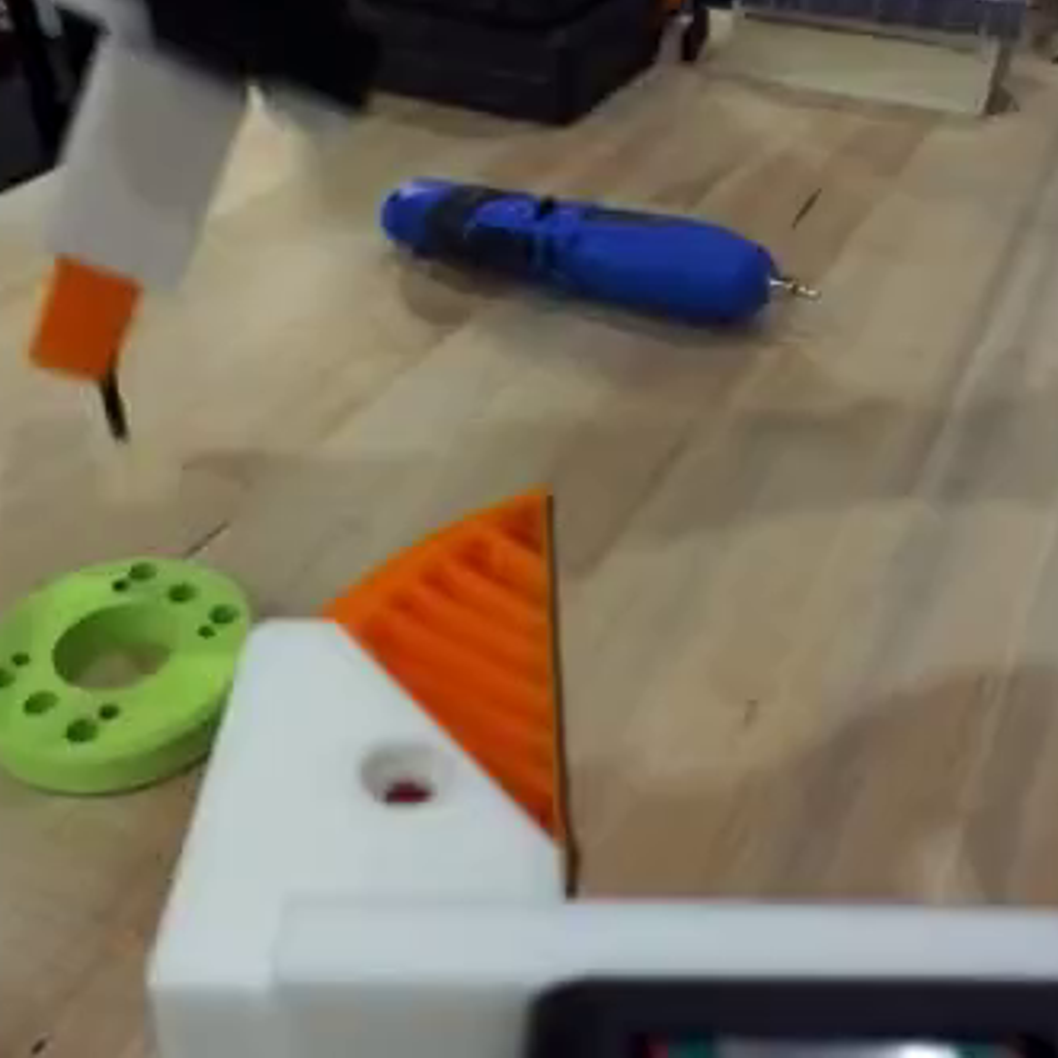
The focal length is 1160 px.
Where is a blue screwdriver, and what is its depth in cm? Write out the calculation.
Location: (663, 263)
Opposite edges: (383, 204), (811, 297)
Size in pixels = √((811 - 383)² + (297 - 204)²) = 438 px
True size ≈ 22.7 cm
Depth = focal length · true size / size in pixels = 1160 · 22.7 / 438 = 60.1 cm
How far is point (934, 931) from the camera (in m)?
0.117
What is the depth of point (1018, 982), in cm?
11.2
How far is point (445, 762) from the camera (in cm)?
15.2
